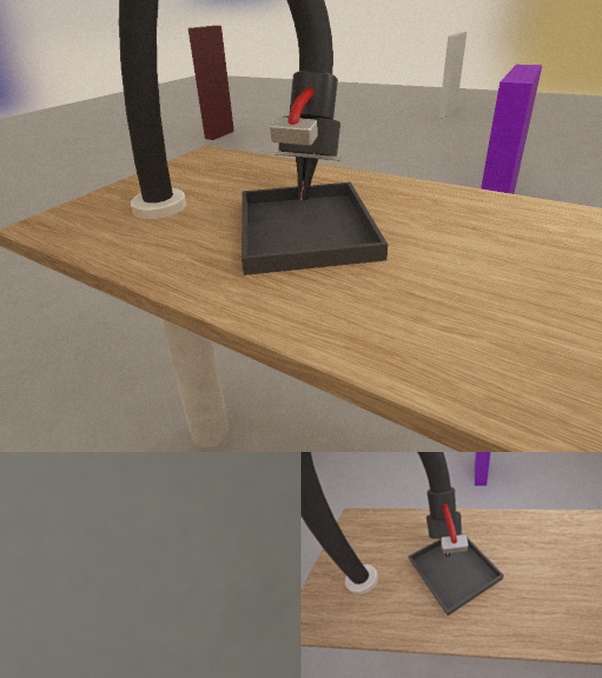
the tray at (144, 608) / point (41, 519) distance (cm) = 3.4
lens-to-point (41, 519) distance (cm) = 14.2
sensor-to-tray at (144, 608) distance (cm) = 14.5
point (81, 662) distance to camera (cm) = 14.6
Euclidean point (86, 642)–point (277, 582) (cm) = 5.2
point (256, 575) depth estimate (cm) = 14.4
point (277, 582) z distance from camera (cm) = 14.5
